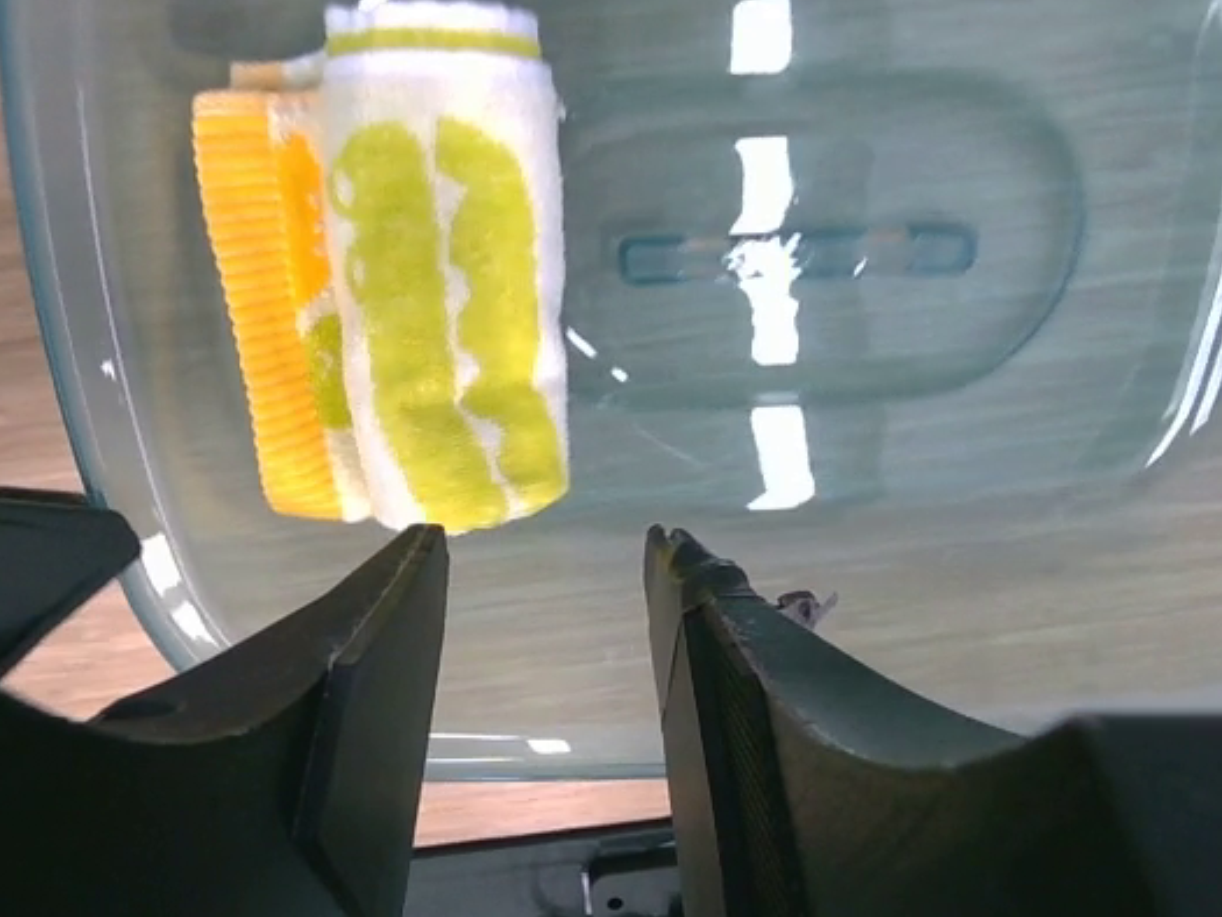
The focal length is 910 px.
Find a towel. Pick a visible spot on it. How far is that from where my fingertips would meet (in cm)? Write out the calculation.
Where the fingertips would meet: pixel (542, 546), depth ≈ 14.9 cm
Towel: pixel (441, 110), depth ≈ 20.6 cm
Ahead = object depth - fingertip depth = 20.6 - 14.9 = 5.7 cm
Right of the fingertips ≈ -2.4 cm
Down from the fingertips ≈ -9.2 cm
Straight-line distance = √(ahead² + right² + down²) = √(5.7² + (-2.4)² + (-9.2)²) = 11.1 cm
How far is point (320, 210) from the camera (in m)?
0.218
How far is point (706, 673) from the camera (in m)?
0.100
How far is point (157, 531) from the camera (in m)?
0.298
